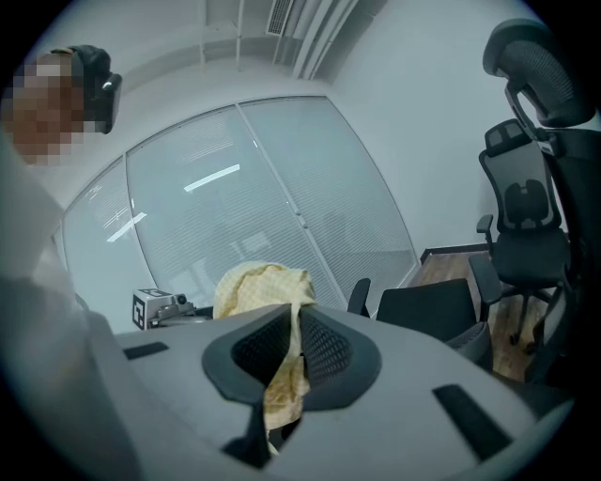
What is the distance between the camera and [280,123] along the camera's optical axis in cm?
106.8

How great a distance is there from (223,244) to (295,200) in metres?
0.58

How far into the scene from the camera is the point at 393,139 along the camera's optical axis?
1117 millimetres

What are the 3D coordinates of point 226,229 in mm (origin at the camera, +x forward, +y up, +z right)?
(859, 57, -481)

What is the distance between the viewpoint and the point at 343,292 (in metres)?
1.04

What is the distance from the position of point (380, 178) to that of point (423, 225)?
69.3cm

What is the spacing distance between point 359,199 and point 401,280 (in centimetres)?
94.5

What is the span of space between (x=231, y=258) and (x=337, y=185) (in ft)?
3.27

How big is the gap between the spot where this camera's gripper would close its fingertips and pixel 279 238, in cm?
85.5

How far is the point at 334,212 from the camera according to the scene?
1.10m

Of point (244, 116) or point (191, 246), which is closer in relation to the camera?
point (191, 246)

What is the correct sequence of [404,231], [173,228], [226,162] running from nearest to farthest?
[173,228], [226,162], [404,231]

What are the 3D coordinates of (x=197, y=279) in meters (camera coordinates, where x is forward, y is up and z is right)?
(0.765, -0.260, -0.654)

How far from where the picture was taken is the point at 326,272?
101.4 cm

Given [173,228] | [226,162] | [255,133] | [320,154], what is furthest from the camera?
[320,154]

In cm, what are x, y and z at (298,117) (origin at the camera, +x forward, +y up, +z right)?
(113.5, 117.0, -2.8)

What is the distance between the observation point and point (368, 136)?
128.1 centimetres

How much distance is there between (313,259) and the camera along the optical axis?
1.00 metres

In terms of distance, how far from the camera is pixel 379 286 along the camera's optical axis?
116.4 centimetres

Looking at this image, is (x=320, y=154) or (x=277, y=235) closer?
(x=277, y=235)

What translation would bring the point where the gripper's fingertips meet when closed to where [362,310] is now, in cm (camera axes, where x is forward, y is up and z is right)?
(48.1, -28.2, 29.4)

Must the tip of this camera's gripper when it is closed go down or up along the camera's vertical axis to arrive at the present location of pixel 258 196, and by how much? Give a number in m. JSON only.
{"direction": "up", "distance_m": 0.342}

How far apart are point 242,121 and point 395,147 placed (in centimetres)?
147.8

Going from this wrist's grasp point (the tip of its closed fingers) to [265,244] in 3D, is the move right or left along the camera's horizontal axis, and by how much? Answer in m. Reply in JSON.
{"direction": "left", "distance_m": 0.228}

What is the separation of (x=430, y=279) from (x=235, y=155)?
7.138ft

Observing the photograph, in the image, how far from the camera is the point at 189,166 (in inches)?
32.16

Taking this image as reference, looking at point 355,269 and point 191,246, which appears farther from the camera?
point 355,269
